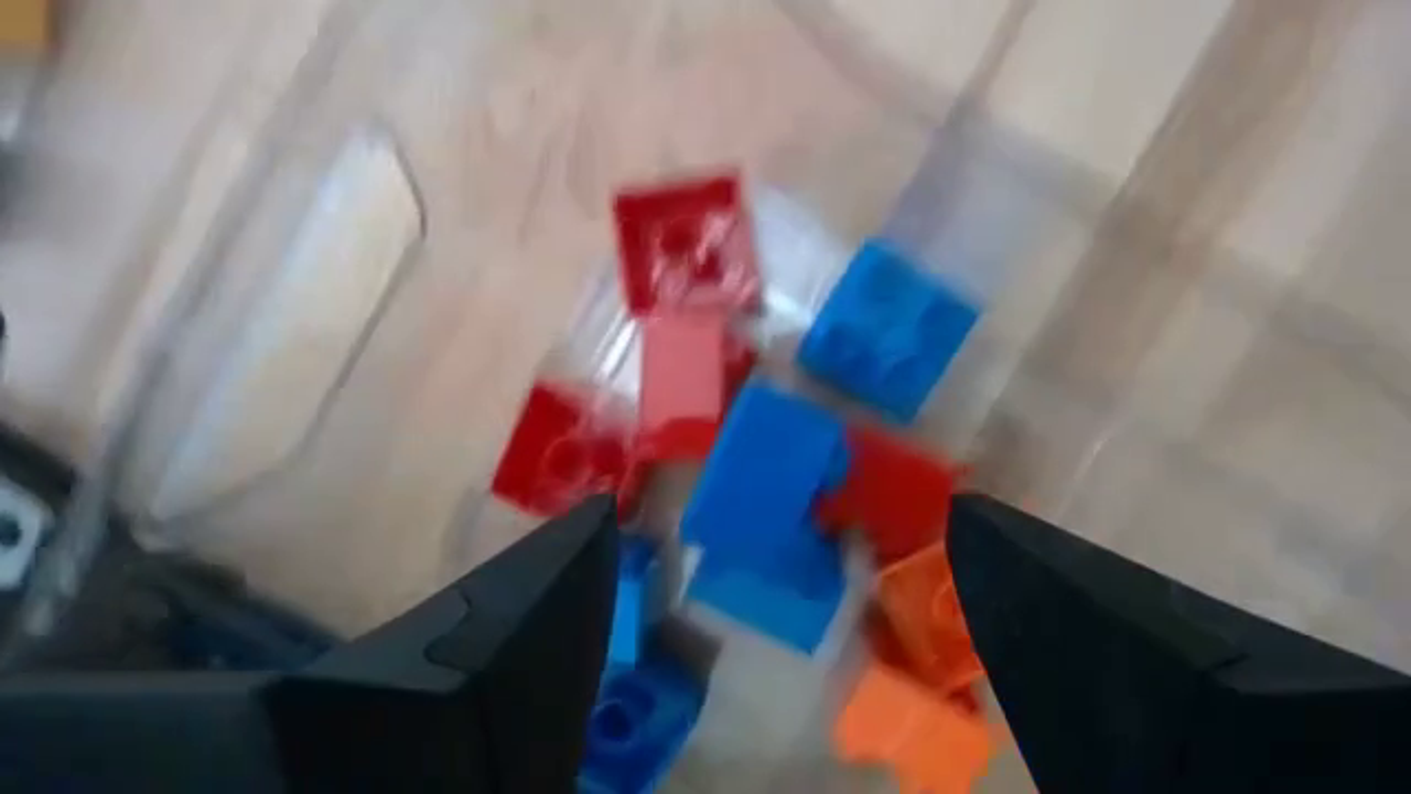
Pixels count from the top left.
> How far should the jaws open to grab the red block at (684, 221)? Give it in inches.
~1.2in
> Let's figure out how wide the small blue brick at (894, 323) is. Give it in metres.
~0.031m
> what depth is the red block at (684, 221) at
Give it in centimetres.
~16.5cm
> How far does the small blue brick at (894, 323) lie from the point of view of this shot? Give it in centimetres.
~16.6cm
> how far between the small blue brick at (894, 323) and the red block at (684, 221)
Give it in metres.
~0.054m
